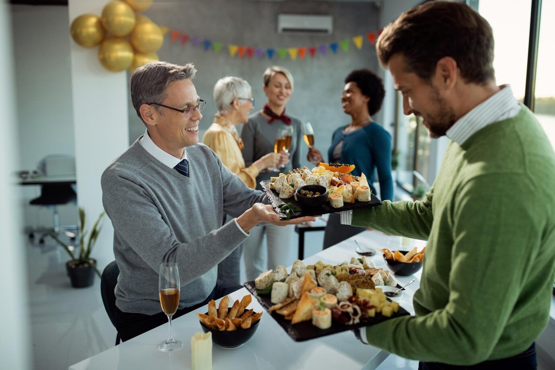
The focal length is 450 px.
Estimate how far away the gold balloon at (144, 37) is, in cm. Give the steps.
Edges: (129, 37), (164, 37)
Actual size parallel to the image plane ~ 32.4 cm
Size in pixels = 164 - 129 = 35 px
Depth = focal length * actual size / size in pixels = 450 * 32.4 / 35 = 416.6 cm
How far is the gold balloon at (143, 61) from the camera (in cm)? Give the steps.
Edges: (129, 69), (158, 56)
Actual size parallel to the image plane ~ 30.6 cm
Size in pixels = sqrt((158 - 129)**2 + (69 - 56)**2) = 32 px
Depth = focal length * actual size / size in pixels = 450 * 30.6 / 32 = 430.3 cm
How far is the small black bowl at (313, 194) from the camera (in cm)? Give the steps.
Edges: (295, 194), (327, 194)
Actual size parallel to the image plane ~ 12.2 cm
Size in pixels = 327 - 295 = 32 px
Depth = focal length * actual size / size in pixels = 450 * 12.2 / 32 = 171.6 cm
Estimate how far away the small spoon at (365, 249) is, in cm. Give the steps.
Edges: (354, 240), (376, 252)
Actual size parallel to the image plane ~ 12.9 cm
Size in pixels = sqrt((376 - 354)**2 + (252 - 240)**2) = 25 px
Depth = focal length * actual size / size in pixels = 450 * 12.9 / 25 = 232.2 cm
